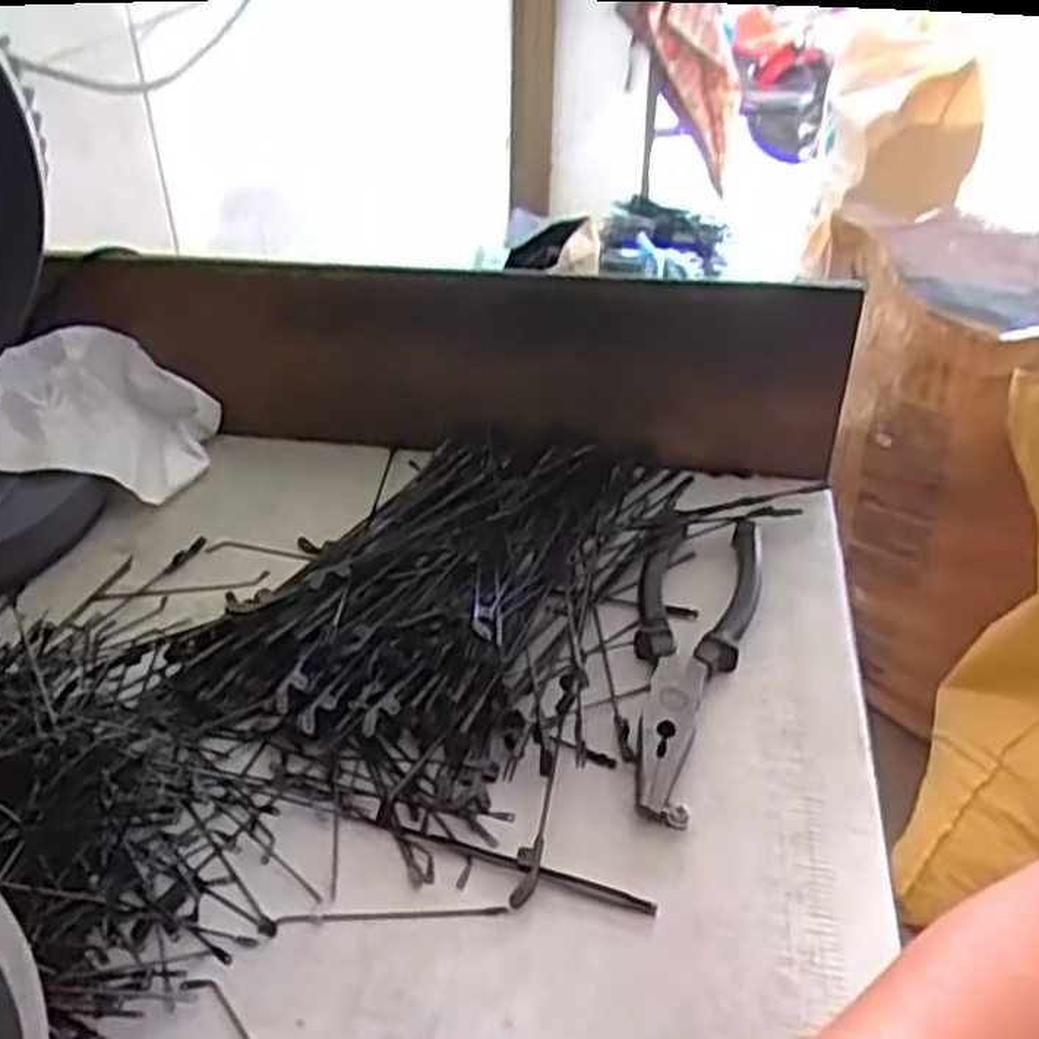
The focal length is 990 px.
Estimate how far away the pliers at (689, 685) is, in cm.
44.1
